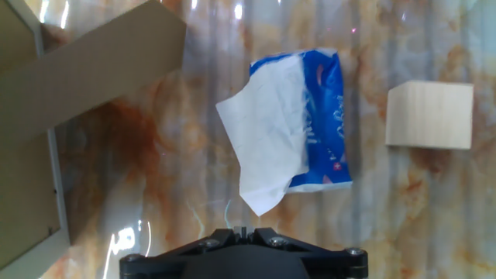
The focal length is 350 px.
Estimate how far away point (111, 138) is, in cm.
39.3
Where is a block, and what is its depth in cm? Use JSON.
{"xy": [429, 105], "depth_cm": 32.8}
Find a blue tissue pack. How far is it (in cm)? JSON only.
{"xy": [326, 177], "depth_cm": 33.9}
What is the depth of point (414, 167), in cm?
38.3
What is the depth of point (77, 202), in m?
0.391
